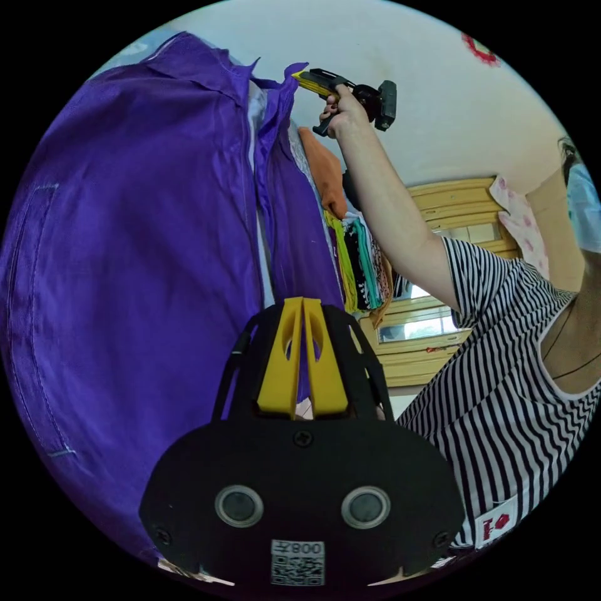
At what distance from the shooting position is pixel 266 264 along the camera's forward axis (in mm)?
226

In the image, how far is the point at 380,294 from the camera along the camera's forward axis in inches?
24.00

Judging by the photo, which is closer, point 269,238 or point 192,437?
point 192,437

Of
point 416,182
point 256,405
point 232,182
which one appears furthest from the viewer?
point 416,182

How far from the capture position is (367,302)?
62.7cm

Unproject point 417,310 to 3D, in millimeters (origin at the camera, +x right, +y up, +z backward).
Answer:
(1135, -58, -1539)

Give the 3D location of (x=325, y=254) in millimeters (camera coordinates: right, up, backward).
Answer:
(64, 147, -494)

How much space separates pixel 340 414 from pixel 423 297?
1.83 meters

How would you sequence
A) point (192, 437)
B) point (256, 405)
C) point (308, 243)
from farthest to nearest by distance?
point (308, 243)
point (256, 405)
point (192, 437)

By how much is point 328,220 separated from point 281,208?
1.293 feet

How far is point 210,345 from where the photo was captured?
0.14m

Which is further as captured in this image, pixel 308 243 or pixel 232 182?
pixel 308 243

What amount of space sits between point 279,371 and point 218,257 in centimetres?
14.5

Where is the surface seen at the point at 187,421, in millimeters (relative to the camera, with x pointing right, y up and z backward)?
(-91, -91, -101)

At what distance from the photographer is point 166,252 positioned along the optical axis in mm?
118

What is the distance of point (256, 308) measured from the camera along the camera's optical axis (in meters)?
0.20

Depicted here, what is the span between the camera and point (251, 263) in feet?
0.65

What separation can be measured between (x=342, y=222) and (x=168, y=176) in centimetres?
65.2

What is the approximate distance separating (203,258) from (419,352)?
6.625ft

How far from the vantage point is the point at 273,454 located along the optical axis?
0.04 meters

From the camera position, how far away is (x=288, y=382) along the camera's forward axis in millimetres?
71

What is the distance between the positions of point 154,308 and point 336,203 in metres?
0.70

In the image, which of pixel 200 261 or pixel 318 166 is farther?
pixel 318 166
